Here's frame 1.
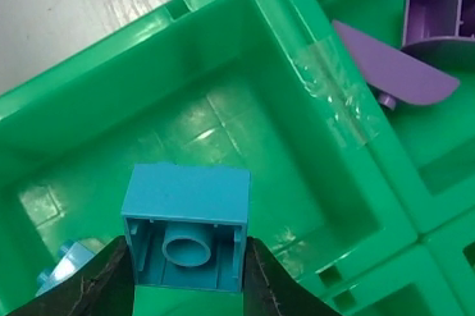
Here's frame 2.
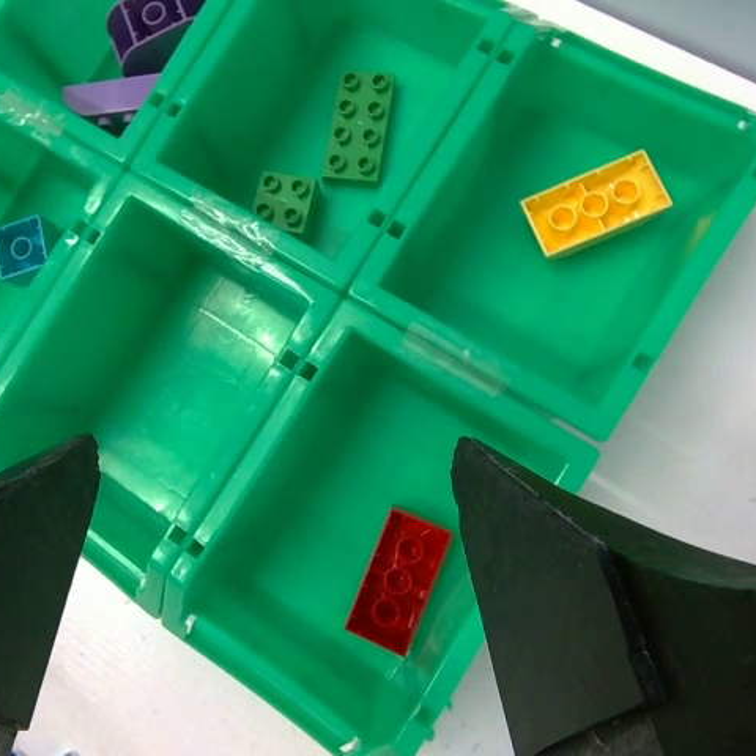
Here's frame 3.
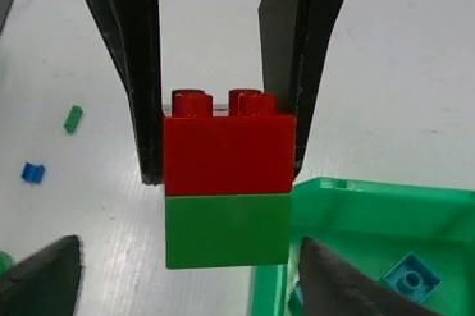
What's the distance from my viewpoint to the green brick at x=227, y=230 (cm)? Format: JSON {"estimate_cm": 12.6}
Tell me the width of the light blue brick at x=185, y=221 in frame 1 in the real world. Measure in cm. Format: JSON {"estimate_cm": 3.1}
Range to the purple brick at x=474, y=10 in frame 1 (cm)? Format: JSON {"estimate_cm": 21.8}
